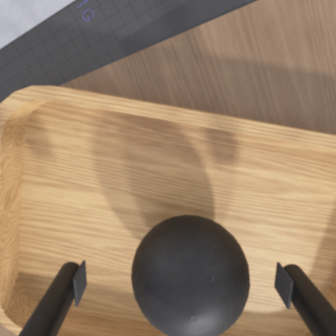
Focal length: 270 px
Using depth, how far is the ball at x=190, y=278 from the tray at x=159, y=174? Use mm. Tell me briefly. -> The ball at x=190, y=278 and the tray at x=159, y=174 are 72 mm apart.
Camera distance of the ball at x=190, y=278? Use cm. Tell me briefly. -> The distance from the camera to the ball at x=190, y=278 is 12.5 cm.
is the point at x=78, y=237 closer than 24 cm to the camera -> yep
